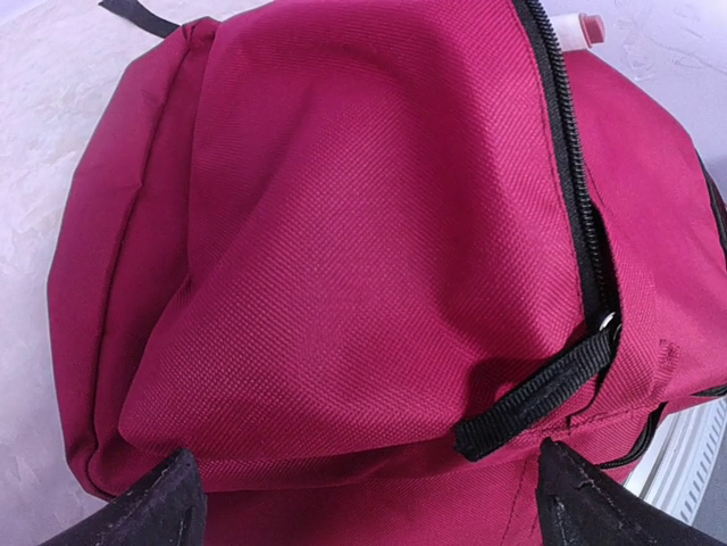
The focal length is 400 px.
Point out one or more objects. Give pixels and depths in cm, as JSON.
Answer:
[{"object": "black zipper", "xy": [568, 171], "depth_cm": 8.9}, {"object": "bag", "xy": [340, 226], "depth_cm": 9.9}]

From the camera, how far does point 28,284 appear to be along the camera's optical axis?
183mm

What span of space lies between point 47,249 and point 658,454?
0.462 m

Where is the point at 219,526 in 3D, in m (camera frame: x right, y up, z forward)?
(-0.058, -0.101, 0.132)

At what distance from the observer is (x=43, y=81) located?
240 millimetres

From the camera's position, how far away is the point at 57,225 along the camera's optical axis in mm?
201

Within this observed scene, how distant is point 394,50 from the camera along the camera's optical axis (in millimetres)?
94

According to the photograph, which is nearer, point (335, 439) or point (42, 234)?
point (335, 439)

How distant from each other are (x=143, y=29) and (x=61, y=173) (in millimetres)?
175

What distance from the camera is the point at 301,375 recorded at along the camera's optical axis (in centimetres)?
9.3

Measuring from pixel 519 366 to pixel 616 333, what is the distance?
0.086 feet

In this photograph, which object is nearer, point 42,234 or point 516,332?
point 516,332

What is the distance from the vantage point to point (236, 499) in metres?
0.137

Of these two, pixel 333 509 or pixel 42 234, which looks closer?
pixel 333 509

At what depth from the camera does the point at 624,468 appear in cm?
12.8

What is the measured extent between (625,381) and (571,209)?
0.048 m

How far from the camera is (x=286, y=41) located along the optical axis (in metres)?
0.113

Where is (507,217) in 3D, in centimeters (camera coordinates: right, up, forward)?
(3.2, 1.3, 8.6)
